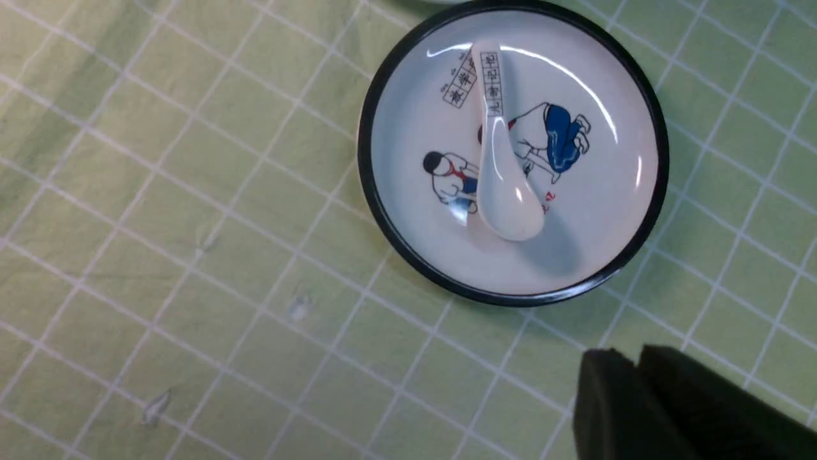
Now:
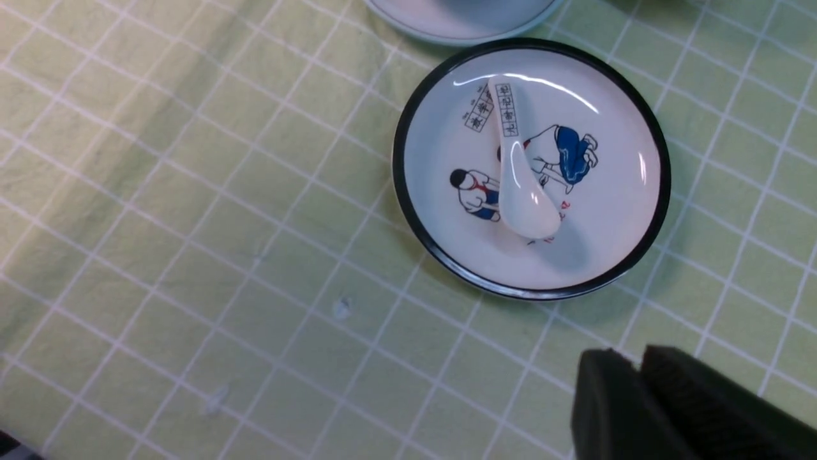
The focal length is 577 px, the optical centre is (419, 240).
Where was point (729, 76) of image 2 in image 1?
[741, 52]
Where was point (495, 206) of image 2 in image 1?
[473, 195]
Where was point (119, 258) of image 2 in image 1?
[37, 245]
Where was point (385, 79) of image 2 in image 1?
[351, 38]
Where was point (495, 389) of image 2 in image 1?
[463, 398]
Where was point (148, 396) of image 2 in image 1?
[77, 404]
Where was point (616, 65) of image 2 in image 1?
[618, 33]
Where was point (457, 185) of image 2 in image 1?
[430, 170]
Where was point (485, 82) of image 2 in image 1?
[469, 48]
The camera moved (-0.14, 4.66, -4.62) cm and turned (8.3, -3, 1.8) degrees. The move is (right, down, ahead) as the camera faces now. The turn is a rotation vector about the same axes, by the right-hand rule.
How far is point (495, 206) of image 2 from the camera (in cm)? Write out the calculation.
Match in image 1: (473, 195)
Lens distortion: small
With the camera's turn undone = (473, 195) rotated by (-8.3, 3, -1.8) degrees = (503, 277)
Parallax in y = 277 − 206 = 71 px
Pixels from centre = 277 − 240 = 37 px
Depth = (focal length × move down − pixels from centre × move ahead) / parallax = (577 × 4.66 − 37 × (-4.62)) / 71 = (2688.82 − (-170.94)) / 71 = 2859.76 / 71 = 40.3 cm
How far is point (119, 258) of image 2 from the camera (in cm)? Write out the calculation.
Match in image 1: (37, 245)
Lens distortion: small
With the camera's turn undone = (37, 245) rotated by (-8.3, 3, -1.8) degrees = (76, 339)
Parallax in y = 339 − 258 = 81 px
Pixels from centre = 339 − 240 = 99 px
Depth = (focal length × move down − pixels from centre × move ahead) / parallax = (577 × 4.66 − 99 × (-4.62)) / 81 = (2688.82 − (-457.38)) / 81 = 3146.2 / 81 = 38.8 cm
